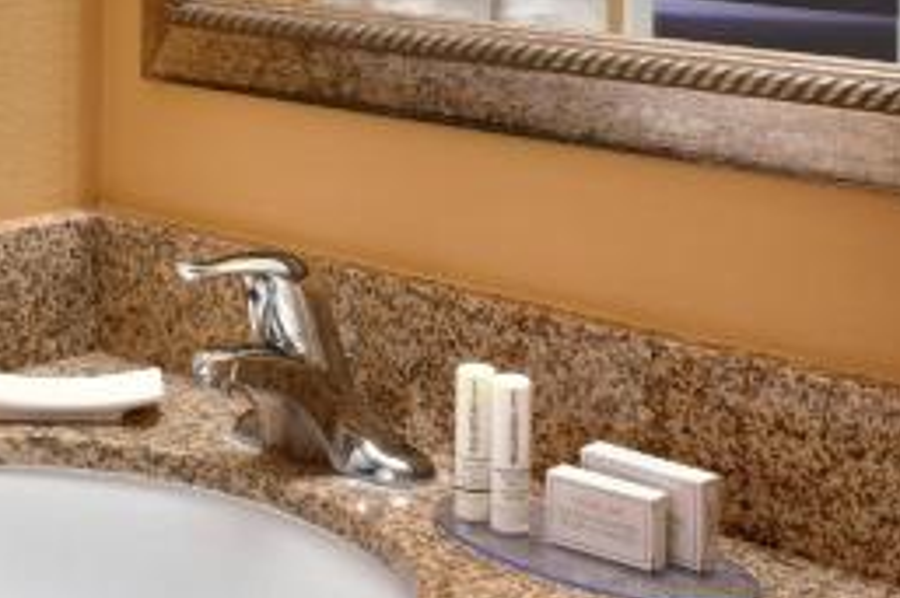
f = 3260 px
Q1. Which object lies further away from the lens, pixel (x=138, y=400) or the boxed soap package at (x=681, y=498)?
(1) the boxed soap package at (x=681, y=498) (2) pixel (x=138, y=400)
A1. (2)

Q2. Of pixel (x=267, y=89) and pixel (x=810, y=19), is the latter farther from the camera?
(1) Yes (2) No
A2. (2)

Q3. Need depth of the small white toiletry bottle at (x=509, y=452) from the camera.
(1) 1.71 m (2) 1.14 m (3) 0.51 m (4) 0.77 m
A3. (1)

Q4. Measure how far the boxed soap package at (x=681, y=498) and pixel (x=138, y=400) are from each other.
(1) 0.59 m (2) 0.95 m (3) 0.37 m
A4. (3)

